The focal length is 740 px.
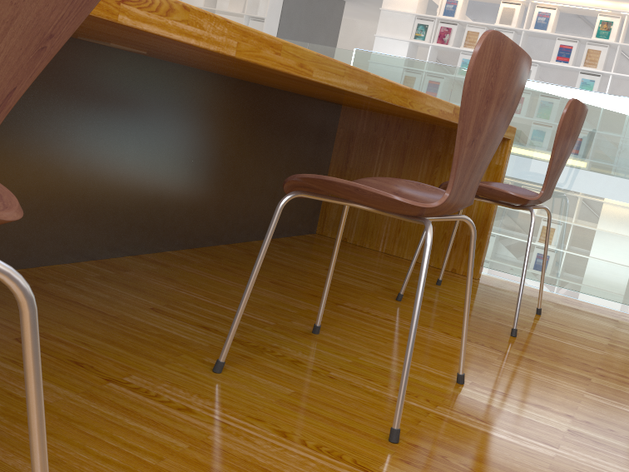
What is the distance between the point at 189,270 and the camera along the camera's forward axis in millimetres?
2093

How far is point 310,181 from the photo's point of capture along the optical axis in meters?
1.31

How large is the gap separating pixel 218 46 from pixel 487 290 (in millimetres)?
1901

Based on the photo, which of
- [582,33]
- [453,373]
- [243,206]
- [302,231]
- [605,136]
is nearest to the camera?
[453,373]

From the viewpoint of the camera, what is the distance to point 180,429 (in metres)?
1.13

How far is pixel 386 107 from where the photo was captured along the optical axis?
2028mm

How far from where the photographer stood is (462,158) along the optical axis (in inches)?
49.7

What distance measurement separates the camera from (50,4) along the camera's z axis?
18.3 inches

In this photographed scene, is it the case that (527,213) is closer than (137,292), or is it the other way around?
(137,292)

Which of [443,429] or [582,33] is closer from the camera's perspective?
[443,429]

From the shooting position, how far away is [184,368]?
1.37 metres

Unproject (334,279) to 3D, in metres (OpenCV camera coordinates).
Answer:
(0.06, 0.14, 2.36)

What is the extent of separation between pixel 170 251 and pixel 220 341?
0.79m

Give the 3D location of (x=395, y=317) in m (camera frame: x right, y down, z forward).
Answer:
(0.23, 0.23, 2.04)

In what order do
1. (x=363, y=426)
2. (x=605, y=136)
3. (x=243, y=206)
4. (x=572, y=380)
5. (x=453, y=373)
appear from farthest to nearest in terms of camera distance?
(x=605, y=136)
(x=243, y=206)
(x=572, y=380)
(x=453, y=373)
(x=363, y=426)

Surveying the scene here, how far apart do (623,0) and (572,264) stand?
6004 mm

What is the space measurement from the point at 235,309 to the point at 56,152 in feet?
1.86

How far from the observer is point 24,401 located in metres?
1.12

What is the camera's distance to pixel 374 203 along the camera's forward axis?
1268 mm

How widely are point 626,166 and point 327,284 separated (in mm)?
1604

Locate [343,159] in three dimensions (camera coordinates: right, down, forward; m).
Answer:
(0.12, -0.32, 3.10)

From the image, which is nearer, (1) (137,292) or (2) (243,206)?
(1) (137,292)

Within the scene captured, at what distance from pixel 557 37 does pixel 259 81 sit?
724cm
